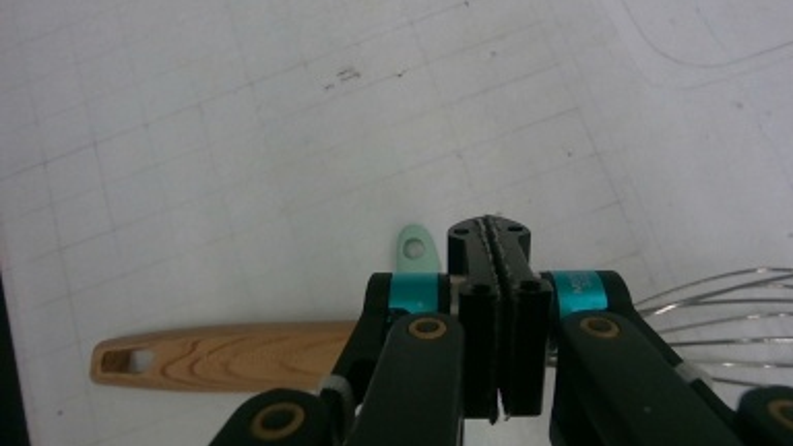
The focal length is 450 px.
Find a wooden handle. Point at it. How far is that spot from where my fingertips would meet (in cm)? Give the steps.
Where the fingertips would meet: at (473, 264), depth ≈ 11.2 cm
Wooden handle: at (244, 358), depth ≈ 14.7 cm
Ahead = object depth - fingertip depth = 14.7 - 11.2 = 3.5 cm
Right of the fingertips ≈ -7.3 cm
Down from the fingertips ≈ 3.3 cm
Straight-line distance = sqrt(ahead^2 + right^2 + down^2) = sqrt(3.5^2 + (-7.3)^2 + 3.3^2) = 8.7 cm
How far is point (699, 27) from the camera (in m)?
0.170
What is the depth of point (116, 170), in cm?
18.2
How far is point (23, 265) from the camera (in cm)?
18.0
